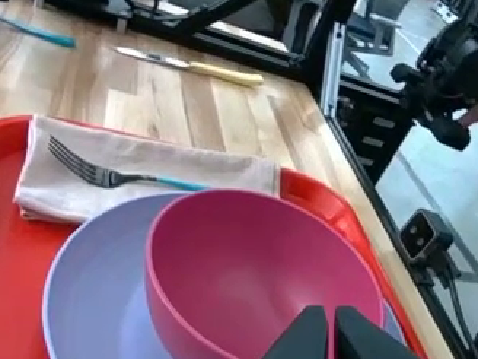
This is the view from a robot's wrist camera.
Question: How far ahead of your fingertips is the napkin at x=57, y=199, counting only the way the gripper faces?
[1] 0.13m
[2] 0.26m
Answer: 2

Question: Would you say the napkin is left or right of the gripper?
[1] left
[2] right
Answer: 1

